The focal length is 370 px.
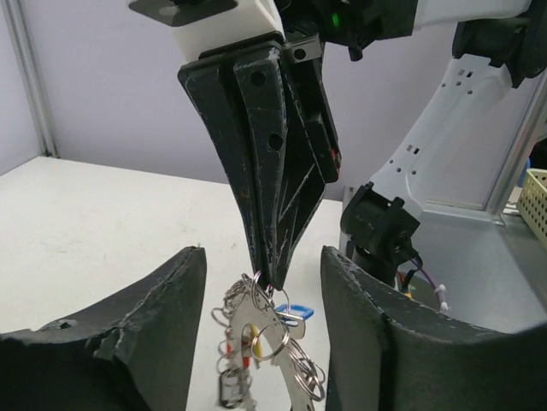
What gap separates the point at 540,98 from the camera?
62.5 centimetres

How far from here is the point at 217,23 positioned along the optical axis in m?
0.19

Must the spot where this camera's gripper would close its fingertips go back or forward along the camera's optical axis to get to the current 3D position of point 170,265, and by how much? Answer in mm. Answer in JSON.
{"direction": "back", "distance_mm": 31}

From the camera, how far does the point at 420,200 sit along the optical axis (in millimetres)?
451

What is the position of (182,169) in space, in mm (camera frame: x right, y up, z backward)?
(-208, 81, -843)

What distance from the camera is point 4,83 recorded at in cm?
74.1

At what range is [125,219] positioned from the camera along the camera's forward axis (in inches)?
24.96

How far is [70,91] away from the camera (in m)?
0.81

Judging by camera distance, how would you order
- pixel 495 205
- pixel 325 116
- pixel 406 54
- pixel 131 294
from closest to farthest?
pixel 131 294, pixel 325 116, pixel 406 54, pixel 495 205

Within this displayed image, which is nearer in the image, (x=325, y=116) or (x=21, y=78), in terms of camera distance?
(x=325, y=116)

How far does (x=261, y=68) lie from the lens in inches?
7.15

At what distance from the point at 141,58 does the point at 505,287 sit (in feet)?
2.53

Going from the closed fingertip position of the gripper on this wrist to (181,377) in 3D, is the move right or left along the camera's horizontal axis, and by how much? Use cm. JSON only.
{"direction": "left", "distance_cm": 2.3}

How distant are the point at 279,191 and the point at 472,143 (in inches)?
24.30

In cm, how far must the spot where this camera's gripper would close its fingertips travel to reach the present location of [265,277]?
6.4

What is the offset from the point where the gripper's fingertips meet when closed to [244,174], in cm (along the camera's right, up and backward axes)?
(-1.1, 3.7, -5.7)

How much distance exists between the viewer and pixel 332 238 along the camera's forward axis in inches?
25.27

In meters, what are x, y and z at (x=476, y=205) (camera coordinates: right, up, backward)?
(0.406, -0.001, -0.748)

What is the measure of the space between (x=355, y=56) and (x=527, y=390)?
283mm

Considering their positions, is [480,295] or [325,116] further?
[480,295]

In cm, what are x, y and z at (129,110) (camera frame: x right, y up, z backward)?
(-31.5, 20.7, -80.1)

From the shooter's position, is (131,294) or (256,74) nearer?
(131,294)

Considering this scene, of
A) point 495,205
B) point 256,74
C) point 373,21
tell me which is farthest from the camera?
point 495,205

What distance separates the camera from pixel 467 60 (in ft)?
1.43

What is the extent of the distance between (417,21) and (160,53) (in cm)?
56.0

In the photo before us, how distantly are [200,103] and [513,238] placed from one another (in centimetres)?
68.8

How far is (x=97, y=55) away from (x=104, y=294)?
52.7cm
